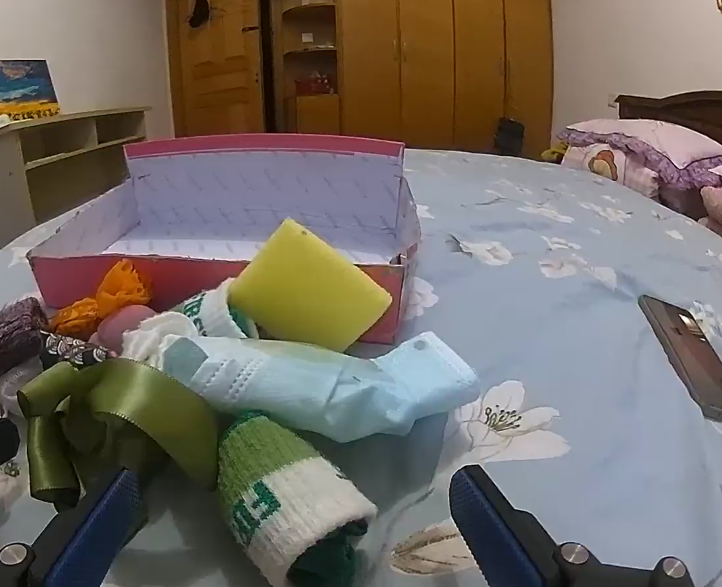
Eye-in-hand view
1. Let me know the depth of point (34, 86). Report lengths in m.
Roughly 1.27 m.
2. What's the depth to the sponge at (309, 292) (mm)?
Roughly 188 mm.
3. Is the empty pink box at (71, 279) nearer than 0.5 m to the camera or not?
Yes.
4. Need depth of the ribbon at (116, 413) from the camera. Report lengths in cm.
Roughly 10 cm.
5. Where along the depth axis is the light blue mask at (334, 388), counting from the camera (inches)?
Roughly 6 in.
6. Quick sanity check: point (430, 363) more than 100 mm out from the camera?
Yes.
